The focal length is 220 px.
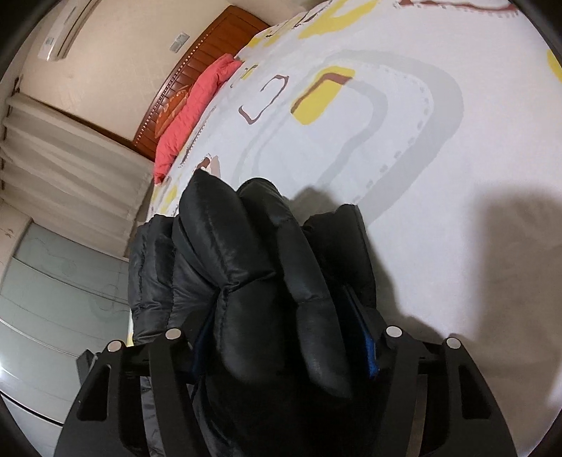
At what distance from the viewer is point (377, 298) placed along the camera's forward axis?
9.8 cm

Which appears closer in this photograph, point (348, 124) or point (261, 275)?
point (261, 275)

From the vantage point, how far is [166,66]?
109.2 cm

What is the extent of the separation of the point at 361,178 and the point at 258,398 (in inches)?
5.17

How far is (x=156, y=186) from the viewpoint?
1.311 meters

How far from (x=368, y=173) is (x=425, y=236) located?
56 millimetres

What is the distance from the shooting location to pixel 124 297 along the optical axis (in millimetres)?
1823

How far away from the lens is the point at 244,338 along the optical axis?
7.6cm

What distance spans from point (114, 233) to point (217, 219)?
2.351m

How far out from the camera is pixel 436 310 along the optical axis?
7.4 centimetres

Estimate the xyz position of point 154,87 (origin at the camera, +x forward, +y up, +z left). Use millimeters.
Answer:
(1169, 1055, 938)

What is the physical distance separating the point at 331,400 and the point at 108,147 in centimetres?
191.7

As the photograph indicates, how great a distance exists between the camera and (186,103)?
100.0 cm

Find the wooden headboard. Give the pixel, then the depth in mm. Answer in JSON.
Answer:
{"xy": [209, 55], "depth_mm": 1100}

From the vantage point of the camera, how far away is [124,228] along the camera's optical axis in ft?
5.821

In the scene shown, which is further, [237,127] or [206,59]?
[206,59]

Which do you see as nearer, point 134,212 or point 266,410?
point 266,410

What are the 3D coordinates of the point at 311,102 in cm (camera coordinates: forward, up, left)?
(20.9, 13.8, -3.2)
